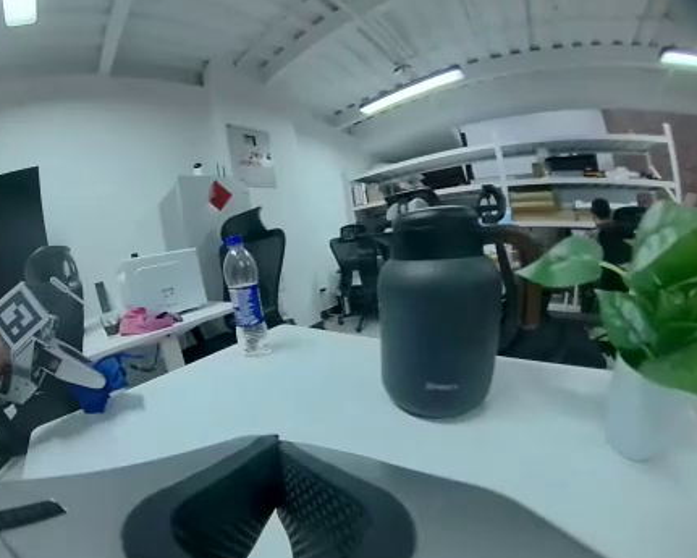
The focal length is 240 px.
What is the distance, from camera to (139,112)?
1254mm

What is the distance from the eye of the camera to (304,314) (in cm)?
256.5

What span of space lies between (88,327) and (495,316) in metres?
1.47

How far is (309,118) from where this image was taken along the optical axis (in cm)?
280.4

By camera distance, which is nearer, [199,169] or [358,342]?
[358,342]

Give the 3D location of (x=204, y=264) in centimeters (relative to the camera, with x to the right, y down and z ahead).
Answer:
(-85.9, -11.2, 131.2)

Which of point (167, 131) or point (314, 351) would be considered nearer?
point (314, 351)

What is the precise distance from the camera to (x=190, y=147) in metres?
1.60

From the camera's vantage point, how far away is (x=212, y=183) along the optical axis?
136.3 centimetres

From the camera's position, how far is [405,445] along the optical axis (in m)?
0.21

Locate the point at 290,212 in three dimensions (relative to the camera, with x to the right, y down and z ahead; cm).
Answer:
(-56.6, -68.3, 241.8)

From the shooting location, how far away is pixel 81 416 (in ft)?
0.64

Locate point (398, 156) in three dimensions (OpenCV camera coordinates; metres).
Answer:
(0.875, -2.017, 4.009)

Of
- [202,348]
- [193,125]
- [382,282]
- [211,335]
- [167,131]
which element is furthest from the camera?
[193,125]

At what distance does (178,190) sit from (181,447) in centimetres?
147.6

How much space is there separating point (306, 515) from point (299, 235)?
8.424 feet

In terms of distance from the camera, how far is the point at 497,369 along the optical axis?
13.05 inches

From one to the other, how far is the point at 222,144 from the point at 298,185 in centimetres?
91.4

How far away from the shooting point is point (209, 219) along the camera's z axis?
134.6 cm

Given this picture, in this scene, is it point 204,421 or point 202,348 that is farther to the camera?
point 202,348

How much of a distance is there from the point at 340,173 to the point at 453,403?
342.9cm

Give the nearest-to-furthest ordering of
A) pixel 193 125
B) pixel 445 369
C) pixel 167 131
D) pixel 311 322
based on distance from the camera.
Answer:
pixel 445 369 → pixel 167 131 → pixel 193 125 → pixel 311 322

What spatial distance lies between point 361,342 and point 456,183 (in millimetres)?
4527
